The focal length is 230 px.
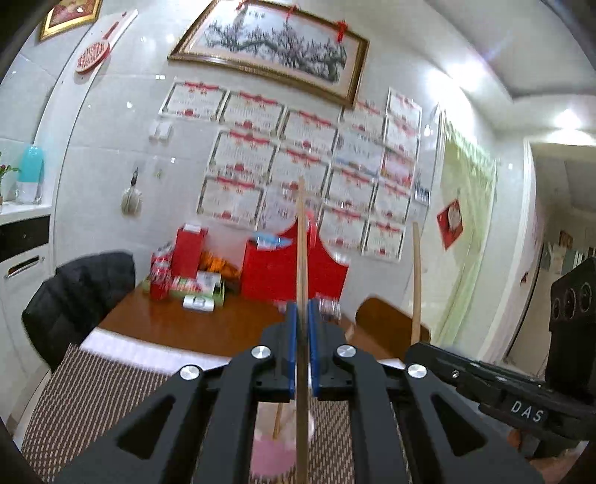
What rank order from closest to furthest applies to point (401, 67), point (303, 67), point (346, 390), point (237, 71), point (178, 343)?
point (346, 390) → point (178, 343) → point (237, 71) → point (303, 67) → point (401, 67)

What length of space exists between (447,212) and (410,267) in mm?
630

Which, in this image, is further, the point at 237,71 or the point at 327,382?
the point at 237,71

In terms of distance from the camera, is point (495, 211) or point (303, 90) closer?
point (303, 90)

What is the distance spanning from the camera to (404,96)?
1.078 metres

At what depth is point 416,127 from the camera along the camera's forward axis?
1.139m

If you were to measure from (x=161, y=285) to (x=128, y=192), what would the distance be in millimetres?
520

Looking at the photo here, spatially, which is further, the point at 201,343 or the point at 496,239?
the point at 496,239

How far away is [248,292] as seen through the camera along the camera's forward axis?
33.11 inches

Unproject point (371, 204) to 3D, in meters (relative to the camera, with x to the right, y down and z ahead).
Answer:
(0.371, -0.228, 1.137)

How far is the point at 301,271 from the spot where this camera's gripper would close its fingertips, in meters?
0.022

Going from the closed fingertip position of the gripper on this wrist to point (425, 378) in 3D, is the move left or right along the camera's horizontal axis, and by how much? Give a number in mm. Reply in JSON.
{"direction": "right", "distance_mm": 43}

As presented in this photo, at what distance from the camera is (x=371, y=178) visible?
3.641 feet

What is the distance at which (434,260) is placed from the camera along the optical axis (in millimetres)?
1526

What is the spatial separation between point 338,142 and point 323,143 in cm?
8.2

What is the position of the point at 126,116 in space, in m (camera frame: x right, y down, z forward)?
(-0.791, -0.604, 0.688)

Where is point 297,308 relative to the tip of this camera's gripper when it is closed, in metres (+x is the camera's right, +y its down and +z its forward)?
(-0.001, -0.002, -0.008)

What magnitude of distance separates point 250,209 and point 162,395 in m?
0.953

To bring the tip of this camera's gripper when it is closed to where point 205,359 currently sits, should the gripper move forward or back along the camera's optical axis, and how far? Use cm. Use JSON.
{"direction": "forward", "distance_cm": 29.2}

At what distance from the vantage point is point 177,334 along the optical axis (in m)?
0.478

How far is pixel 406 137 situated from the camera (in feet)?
3.709

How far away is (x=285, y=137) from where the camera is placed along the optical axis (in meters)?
0.944

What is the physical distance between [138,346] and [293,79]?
117.3 cm

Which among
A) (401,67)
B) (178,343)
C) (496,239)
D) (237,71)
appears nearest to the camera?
(178,343)

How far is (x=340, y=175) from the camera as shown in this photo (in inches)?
41.52

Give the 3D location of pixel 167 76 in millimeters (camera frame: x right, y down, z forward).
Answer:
(-614, -800, 703)
